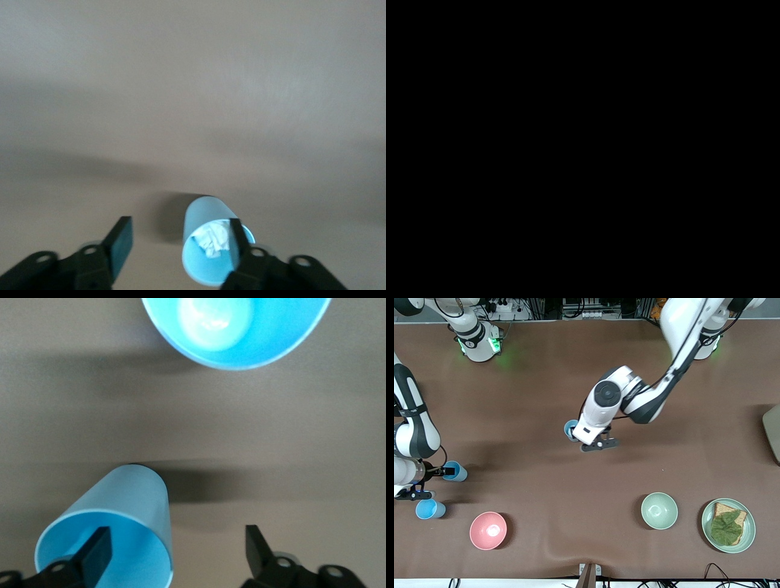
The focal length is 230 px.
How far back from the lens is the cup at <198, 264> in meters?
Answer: 0.242 metres
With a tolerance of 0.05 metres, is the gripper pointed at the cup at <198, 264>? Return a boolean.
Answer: False
